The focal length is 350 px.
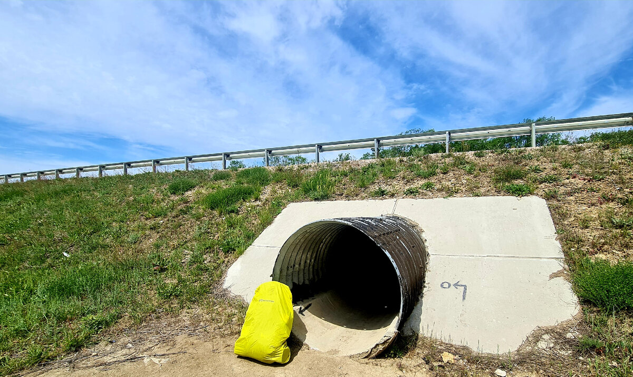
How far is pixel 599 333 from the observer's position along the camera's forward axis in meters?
4.66

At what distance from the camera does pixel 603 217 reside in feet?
21.9

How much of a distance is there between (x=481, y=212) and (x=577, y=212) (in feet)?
5.75

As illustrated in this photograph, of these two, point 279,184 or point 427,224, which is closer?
point 427,224

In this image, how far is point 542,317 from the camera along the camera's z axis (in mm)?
5160

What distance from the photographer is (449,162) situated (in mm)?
10570

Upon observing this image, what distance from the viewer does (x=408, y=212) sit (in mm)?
8258

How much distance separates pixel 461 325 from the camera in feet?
17.7

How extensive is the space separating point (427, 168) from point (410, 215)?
278 cm

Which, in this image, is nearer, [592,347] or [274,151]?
[592,347]

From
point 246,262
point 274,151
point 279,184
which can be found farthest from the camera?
point 274,151

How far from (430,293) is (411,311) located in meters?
0.60

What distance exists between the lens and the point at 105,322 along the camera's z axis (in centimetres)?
600

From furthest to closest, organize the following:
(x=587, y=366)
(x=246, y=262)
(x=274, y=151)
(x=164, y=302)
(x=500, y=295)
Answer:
(x=274, y=151)
(x=246, y=262)
(x=164, y=302)
(x=500, y=295)
(x=587, y=366)

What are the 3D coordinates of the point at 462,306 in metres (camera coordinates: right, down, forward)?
(2.37, 1.91, 5.68)

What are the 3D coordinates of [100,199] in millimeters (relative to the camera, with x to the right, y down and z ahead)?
(-7879, 404, 12797)

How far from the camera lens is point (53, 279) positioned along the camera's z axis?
7.32 meters

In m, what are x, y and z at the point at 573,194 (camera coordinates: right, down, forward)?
(5.59, 0.13, 7.63)

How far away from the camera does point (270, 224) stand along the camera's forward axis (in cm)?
951

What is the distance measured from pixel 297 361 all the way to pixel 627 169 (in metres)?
8.40

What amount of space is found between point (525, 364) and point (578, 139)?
8139 mm

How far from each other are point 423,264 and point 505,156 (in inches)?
220

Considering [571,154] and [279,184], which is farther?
[279,184]
